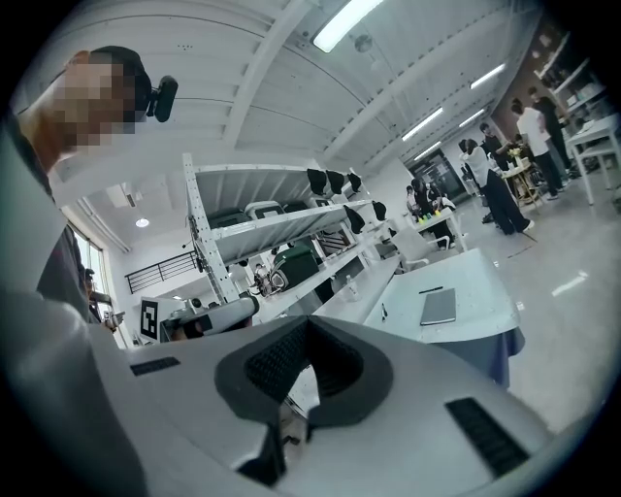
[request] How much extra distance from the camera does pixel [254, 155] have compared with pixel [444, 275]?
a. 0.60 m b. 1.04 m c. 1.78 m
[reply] b. 1.04 m
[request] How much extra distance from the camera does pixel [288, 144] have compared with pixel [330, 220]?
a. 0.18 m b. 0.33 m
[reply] b. 0.33 m
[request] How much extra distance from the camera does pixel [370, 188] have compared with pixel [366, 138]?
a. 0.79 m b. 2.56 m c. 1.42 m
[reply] b. 2.56 m
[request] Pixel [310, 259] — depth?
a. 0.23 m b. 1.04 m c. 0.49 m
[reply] b. 1.04 m
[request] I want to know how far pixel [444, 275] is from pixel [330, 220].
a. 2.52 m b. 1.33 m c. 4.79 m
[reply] b. 1.33 m
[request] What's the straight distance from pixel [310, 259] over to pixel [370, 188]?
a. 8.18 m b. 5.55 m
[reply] b. 5.55 m
